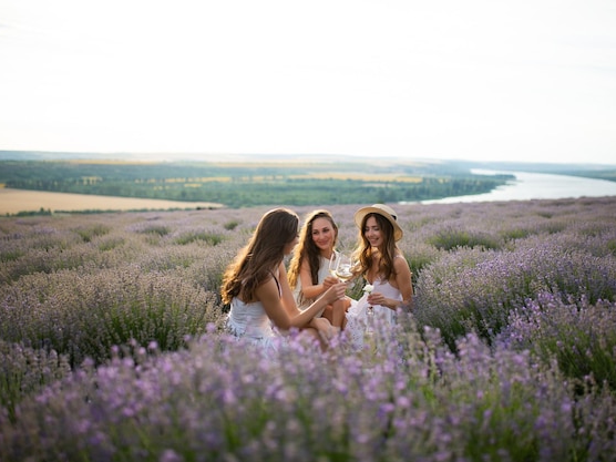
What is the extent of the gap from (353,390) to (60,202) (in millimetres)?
22648

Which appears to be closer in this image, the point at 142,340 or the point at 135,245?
the point at 142,340

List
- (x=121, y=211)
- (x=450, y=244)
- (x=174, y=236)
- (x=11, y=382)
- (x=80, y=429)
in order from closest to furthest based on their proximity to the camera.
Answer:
(x=80, y=429) → (x=11, y=382) → (x=450, y=244) → (x=174, y=236) → (x=121, y=211)

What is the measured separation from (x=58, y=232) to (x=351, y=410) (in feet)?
28.8

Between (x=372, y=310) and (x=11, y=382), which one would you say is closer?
(x=11, y=382)

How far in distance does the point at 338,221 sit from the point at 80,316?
752cm

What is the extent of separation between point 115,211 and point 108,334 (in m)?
21.9

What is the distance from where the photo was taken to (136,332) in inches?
115

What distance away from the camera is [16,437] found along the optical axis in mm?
1309

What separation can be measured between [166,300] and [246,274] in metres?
0.56

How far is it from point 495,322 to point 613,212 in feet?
29.8

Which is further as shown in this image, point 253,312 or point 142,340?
point 253,312

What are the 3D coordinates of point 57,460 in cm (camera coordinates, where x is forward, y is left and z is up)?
(139, 76, -70)

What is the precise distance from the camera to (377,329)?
1.86 metres

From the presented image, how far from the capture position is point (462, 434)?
4.48ft

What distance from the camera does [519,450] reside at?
147 cm

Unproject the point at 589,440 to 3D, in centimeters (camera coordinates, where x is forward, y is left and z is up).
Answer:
(166, -105, -78)

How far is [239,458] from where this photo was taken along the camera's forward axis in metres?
1.13

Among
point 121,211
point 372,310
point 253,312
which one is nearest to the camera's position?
point 253,312

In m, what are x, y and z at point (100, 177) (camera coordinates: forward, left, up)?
(57.35, 26.01, 6.66)

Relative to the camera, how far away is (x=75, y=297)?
313 centimetres

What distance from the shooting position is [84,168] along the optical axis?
62239mm

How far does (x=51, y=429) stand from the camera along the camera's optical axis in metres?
1.42
